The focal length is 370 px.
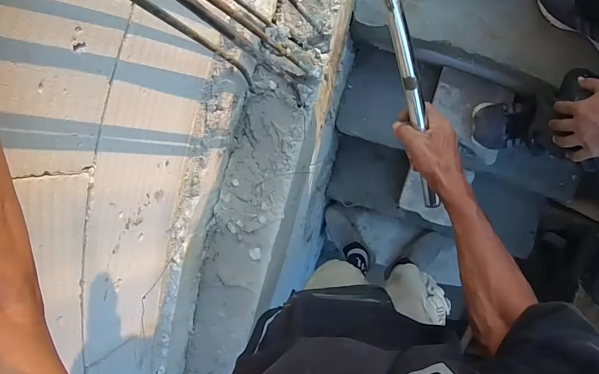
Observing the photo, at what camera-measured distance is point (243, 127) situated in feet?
2.208

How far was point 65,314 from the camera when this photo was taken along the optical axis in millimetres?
379

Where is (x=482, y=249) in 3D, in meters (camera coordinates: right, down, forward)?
(0.221, 0.081, 0.407)

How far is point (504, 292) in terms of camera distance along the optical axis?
0.375 meters

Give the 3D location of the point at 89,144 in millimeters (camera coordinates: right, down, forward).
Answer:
(-231, -40, 356)

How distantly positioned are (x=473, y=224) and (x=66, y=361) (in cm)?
56.8

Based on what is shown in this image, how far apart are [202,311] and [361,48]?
0.755 meters

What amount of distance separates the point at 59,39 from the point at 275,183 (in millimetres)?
471

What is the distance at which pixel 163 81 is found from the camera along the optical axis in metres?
0.443

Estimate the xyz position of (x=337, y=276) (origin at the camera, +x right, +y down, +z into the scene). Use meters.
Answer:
(0.099, 0.239, 0.957)

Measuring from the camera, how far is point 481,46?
677 millimetres

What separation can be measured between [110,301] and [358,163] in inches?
32.75

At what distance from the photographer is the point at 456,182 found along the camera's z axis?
0.446 m

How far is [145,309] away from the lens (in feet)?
1.892

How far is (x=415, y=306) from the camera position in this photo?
0.674 meters

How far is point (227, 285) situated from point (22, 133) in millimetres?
537

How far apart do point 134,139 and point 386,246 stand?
1.056 meters

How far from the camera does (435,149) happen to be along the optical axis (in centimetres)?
45.8
